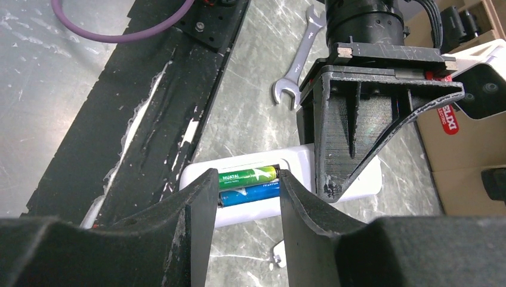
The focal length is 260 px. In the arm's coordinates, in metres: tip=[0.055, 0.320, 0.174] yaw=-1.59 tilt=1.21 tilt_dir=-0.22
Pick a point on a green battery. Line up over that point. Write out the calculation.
Green battery: pixel (241, 179)
Spot straight below the gripper: (236, 178)
Offset right in the picture ≈ 0.003 m
Offset up in the picture ≈ -0.001 m
Picture right, in the arm's axes = (cos(yaw), sin(yaw)) = (cos(-1.59), sin(-1.59)) = (-0.019, -1.000)
Picture up, in the arm's axes = (-sin(yaw), cos(yaw)) = (1.000, -0.019)
Move = offset right · picture right + offset up · picture up = 0.003 · (-0.019, -1.000) + (-0.001) · (1.000, -0.019) = (-0.001, -0.003) m
New position = tip + move = (0.055, 0.320) + (-0.001, -0.003) = (0.054, 0.317) m
Length of the move = √((-0.001)² + (-0.003)²) = 0.003 m
Lined up already (within 0.02 m)? 0.003 < 0.02, so yes
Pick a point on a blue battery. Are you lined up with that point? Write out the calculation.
Blue battery: pixel (246, 194)
Spot straight below the gripper: (236, 178)
Offset right in the picture ≈ 0.008 m
Offset up in the picture ≈ -0.010 m
Picture right, in the arm's axes = (cos(yaw), sin(yaw)) = (cos(-1.59), sin(-1.59)) = (-0.019, -1.000)
Picture up, in the arm's axes = (-sin(yaw), cos(yaw)) = (1.000, -0.019)
Move = offset right · picture right + offset up · picture up = 0.008 · (-0.019, -1.000) + (-0.010) · (1.000, -0.019) = (-0.010, -0.008) m
New position = tip + move = (0.055, 0.320) + (-0.010, -0.008) = (0.045, 0.312) m
Length of the move = √((-0.010)² + (-0.008)²) = 0.013 m
Lined up (within 0.02 m)? 0.013 < 0.02, so yes
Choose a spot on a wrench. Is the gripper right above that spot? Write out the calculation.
Wrench: pixel (287, 84)
Spot straight below the gripper: (236, 178)
Offset right in the picture ≈ 0.137 m
Offset up in the picture ≈ 0.170 m
Picture right, in the arm's axes = (cos(yaw), sin(yaw)) = (cos(-1.59), sin(-1.59)) = (-0.019, -1.000)
Picture up, in the arm's axes = (-sin(yaw), cos(yaw)) = (1.000, -0.019)
Move = offset right · picture right + offset up · picture up = 0.137 · (-0.019, -1.000) + 0.170 · (1.000, -0.019) = (0.167, -0.140) m
New position = tip + move = (0.055, 0.320) + (0.167, -0.140) = (0.222, 0.180) m
Length of the move = √(0.167² + (-0.140)²) = 0.218 m
Lined up (within 0.02 m)? 0.218 ≥ 0.02, so no
